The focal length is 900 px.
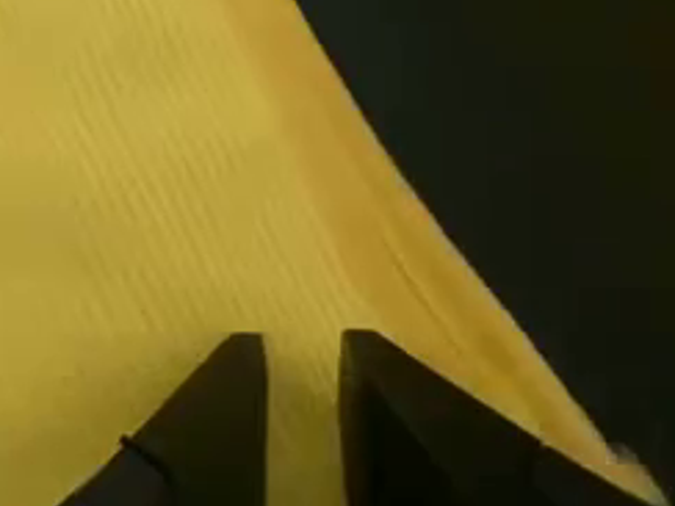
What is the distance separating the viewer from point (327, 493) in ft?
0.395

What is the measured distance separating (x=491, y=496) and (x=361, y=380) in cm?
2.8

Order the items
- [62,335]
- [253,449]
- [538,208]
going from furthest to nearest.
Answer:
1. [538,208]
2. [62,335]
3. [253,449]

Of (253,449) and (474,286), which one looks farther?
(474,286)

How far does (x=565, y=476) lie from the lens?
0.239 ft

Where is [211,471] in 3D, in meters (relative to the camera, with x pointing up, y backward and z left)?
(-0.017, -0.070, 0.010)

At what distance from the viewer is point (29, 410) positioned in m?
0.123

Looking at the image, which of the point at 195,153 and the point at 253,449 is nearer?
the point at 253,449

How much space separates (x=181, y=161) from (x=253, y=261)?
1.8 centimetres

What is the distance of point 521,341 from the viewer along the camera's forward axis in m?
0.140

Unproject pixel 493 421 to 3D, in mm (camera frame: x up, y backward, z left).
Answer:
(-15, -83, -13)

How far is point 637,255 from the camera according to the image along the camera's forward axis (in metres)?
0.152

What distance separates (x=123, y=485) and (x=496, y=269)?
89mm

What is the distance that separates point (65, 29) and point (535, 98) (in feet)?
0.267

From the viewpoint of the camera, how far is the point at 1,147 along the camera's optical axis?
0.125 meters

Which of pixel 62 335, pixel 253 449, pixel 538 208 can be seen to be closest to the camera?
pixel 253 449

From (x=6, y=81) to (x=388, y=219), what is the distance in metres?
0.062

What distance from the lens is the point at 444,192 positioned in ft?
0.485

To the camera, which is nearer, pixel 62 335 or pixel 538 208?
pixel 62 335

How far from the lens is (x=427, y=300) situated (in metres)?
0.140

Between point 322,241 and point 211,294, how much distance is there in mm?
19

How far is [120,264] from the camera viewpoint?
0.419 feet

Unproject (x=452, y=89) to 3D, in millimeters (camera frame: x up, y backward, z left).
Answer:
(28, -157, -19)
